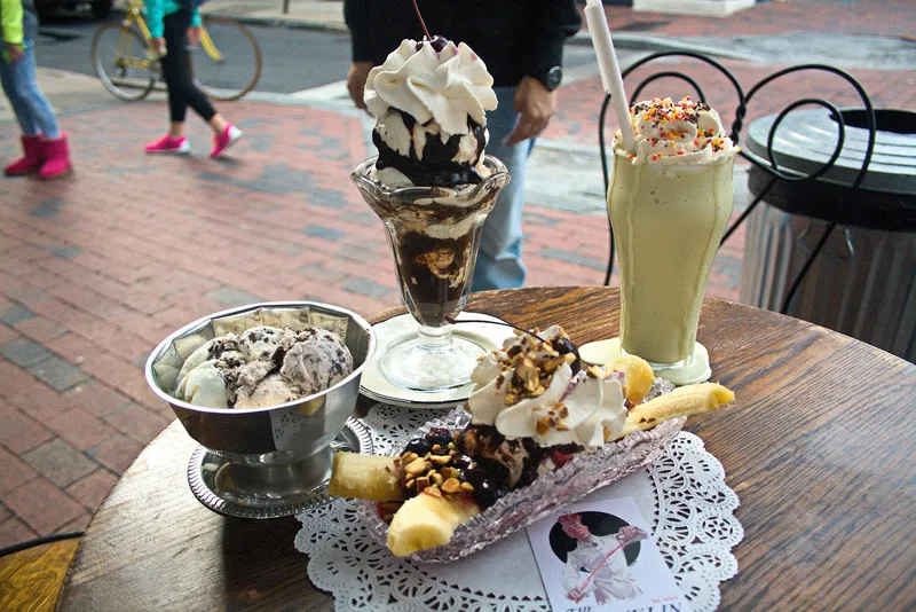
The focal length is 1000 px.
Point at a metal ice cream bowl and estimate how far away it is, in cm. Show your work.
Position in the image: (270, 434)
Edge pixels: (236, 515), (305, 301)
Size in the image = sqrt((305 - 236)^2 + (515 - 301)^2) = 225 px
Actual size: about 13.1 cm
Distance from the camera = focal length * actual size / size in the image = 1000 * 13.1 / 225 = 58.2 cm
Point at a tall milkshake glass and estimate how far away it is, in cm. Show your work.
Position in the image: (670, 235)
Edge pixels: (658, 375), (679, 102)
Size in the image = sqrt((679 - 658)^2 + (375 - 102)^2) = 274 px
Actual size: about 18.8 cm
Distance from the camera = focal length * actual size / size in the image = 1000 * 18.8 / 274 = 68.6 cm
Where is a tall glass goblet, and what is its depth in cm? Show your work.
Position in the image: (432, 271)
Edge pixels: (429, 390), (434, 188)
Size in the image = sqrt((434 - 429)^2 + (390 - 188)^2) = 202 px
Actual size: about 14.2 cm
Distance from the camera = focal length * actual size / size in the image = 1000 * 14.2 / 202 = 70.3 cm
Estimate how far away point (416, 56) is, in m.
0.68
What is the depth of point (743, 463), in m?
0.61
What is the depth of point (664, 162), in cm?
65.3
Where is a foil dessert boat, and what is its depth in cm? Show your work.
Position in the image: (541, 488)
Edge pixels: (378, 541), (685, 420)
Size in the image = sqrt((685 - 378)^2 + (541 - 420)^2) = 330 px
Actual size: about 17.9 cm
Distance from the camera = focal length * actual size / size in the image = 1000 * 17.9 / 330 = 54.2 cm
